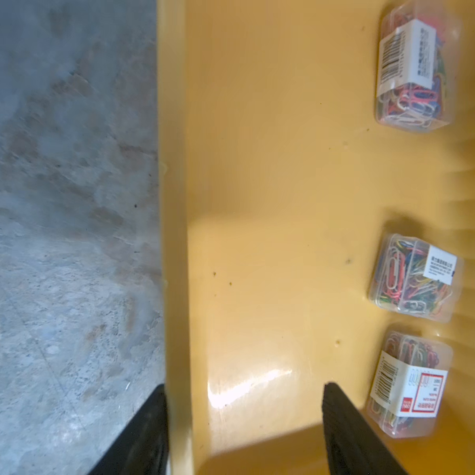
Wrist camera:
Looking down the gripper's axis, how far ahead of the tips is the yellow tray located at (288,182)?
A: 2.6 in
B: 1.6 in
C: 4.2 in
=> C
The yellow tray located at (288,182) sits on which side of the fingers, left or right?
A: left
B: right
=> B
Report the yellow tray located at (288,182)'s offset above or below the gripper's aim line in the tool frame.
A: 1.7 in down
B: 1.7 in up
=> B
